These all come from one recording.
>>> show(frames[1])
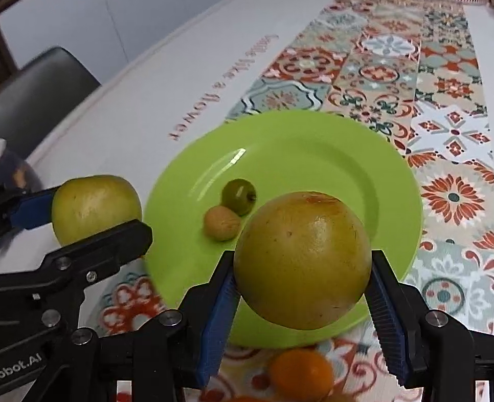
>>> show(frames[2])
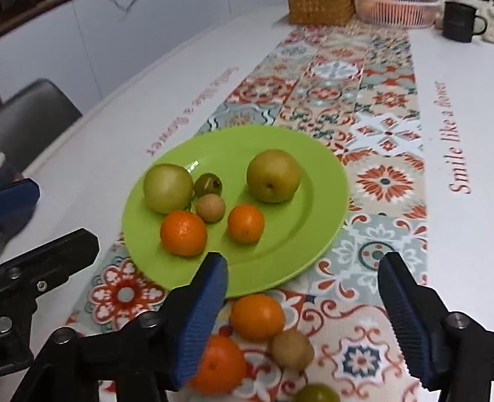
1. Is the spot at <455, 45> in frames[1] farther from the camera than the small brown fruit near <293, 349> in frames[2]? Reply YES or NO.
YES
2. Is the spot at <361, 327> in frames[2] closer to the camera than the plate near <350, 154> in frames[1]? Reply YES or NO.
YES
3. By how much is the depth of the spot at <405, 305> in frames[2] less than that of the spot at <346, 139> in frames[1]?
180 millimetres
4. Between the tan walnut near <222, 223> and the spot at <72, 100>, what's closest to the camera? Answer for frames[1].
the tan walnut near <222, 223>
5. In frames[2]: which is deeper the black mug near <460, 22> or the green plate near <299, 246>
the black mug
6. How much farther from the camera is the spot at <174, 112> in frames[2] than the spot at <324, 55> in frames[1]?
74 millimetres
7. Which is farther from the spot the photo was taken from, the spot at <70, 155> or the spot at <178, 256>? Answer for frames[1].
the spot at <70, 155>
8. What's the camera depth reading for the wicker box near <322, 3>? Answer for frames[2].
671 millimetres
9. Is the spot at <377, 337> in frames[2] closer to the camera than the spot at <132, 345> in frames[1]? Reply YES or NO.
NO
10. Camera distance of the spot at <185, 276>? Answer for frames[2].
242 millimetres
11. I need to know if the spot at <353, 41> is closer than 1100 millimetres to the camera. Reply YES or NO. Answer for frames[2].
YES
